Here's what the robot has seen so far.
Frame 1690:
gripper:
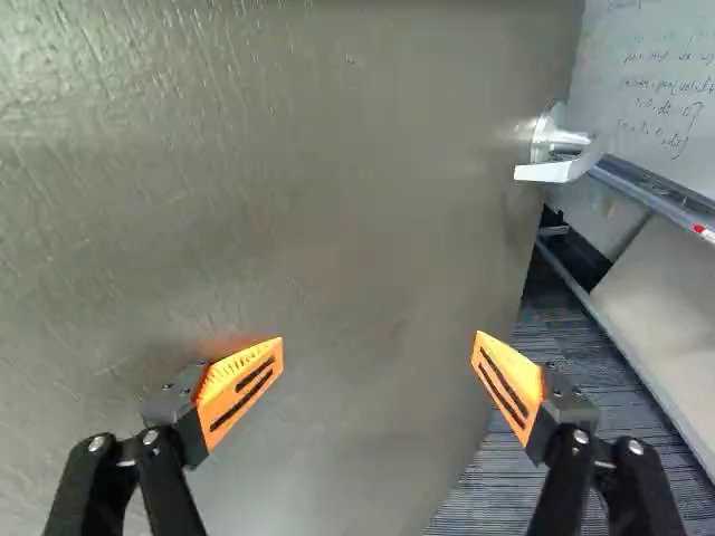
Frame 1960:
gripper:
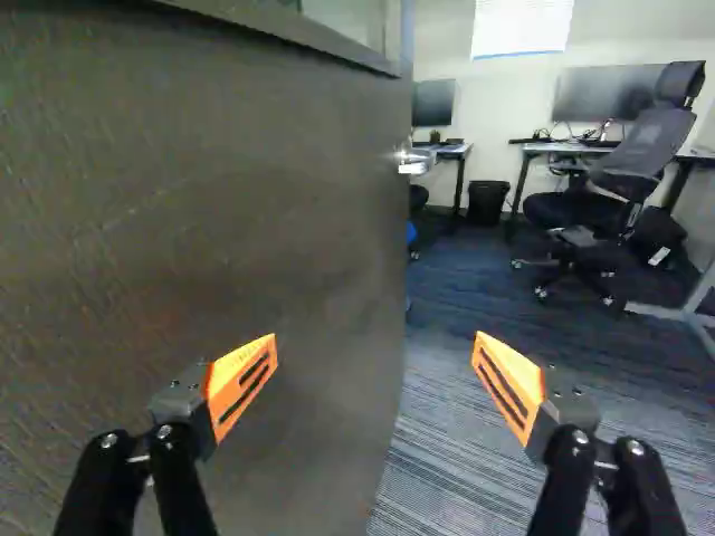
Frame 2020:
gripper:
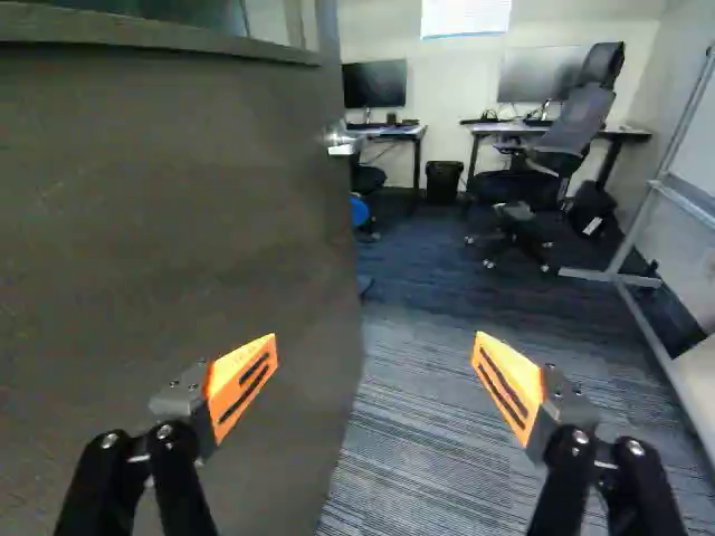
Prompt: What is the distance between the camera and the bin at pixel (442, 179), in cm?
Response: 272.2

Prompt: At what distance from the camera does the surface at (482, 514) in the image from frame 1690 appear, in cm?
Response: 79.9

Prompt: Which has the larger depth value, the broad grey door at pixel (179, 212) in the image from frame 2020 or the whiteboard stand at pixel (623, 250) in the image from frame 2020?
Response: whiteboard stand

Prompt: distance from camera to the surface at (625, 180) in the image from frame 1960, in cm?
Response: 132.1

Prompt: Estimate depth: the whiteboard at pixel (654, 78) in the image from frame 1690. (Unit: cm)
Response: 77.0

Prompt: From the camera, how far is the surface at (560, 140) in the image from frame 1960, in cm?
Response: 227.4

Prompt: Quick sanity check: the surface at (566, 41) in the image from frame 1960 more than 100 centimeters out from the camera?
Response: yes

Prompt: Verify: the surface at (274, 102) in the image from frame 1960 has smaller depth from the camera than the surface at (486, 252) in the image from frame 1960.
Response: yes

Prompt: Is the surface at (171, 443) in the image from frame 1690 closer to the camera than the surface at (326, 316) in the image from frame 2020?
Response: yes

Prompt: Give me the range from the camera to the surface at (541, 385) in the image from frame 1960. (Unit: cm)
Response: 12.5

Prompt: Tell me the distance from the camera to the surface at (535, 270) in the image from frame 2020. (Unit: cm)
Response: 183.0

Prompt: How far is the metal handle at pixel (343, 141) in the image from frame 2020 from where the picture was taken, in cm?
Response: 65.2

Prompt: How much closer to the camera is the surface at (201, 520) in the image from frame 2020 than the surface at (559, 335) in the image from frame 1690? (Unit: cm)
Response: 116.3

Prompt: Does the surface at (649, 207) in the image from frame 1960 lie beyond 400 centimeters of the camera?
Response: no

